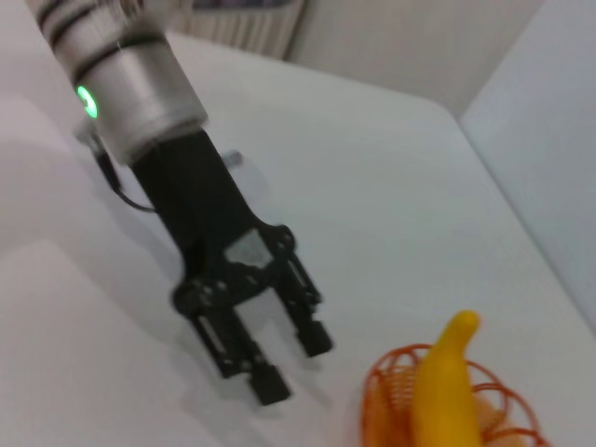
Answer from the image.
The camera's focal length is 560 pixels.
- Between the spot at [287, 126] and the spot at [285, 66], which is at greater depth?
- The spot at [285, 66].
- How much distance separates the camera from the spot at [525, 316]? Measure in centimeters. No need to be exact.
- 46 centimetres.
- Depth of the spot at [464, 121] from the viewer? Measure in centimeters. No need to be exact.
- 70 centimetres.
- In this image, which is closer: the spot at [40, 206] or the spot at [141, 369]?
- The spot at [141, 369].
